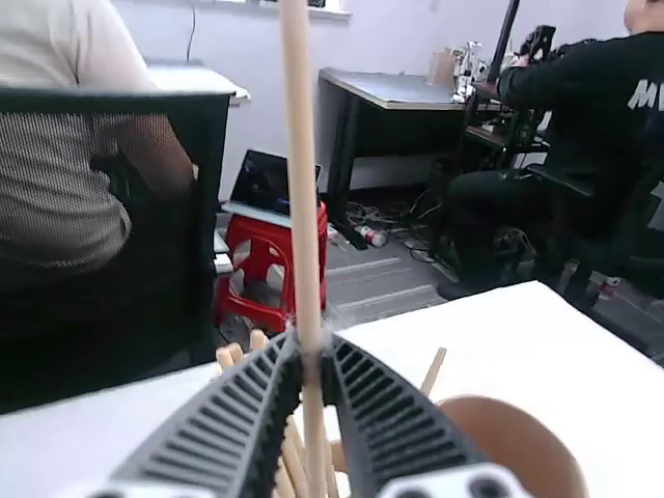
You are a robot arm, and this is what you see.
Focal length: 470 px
Q: Is the chopstick at (299,156) out past 0.3 meters from the camera?
A: no
Q: For this image, determine the depth of the surface at (191,289). I need it in metres. No need to be exact. Digits only.
A: 0.7
Q: How far off is the surface at (264,52) from whoever took this picture in metres? No need to be exact. Digits only.
A: 1.9
Q: what depth is the surface at (317,45) at
I need it in metres. No need to be exact. Digits only.
A: 2.1
Q: Let me know the depth of the surface at (455,17). I need it in metres. No need to be exact. Digits only.
A: 2.4
